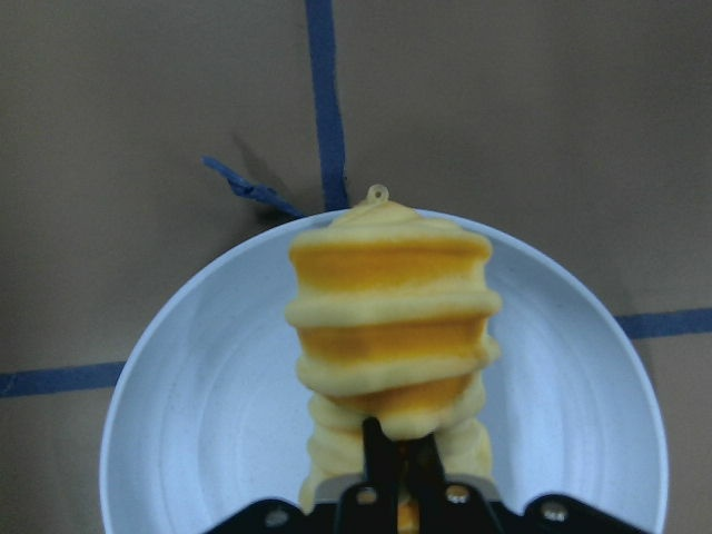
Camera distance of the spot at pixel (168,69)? 0.196 m
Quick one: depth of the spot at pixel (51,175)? 0.200 m
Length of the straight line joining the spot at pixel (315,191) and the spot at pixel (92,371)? 0.115 m
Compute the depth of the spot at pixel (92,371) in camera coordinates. 0.207 m
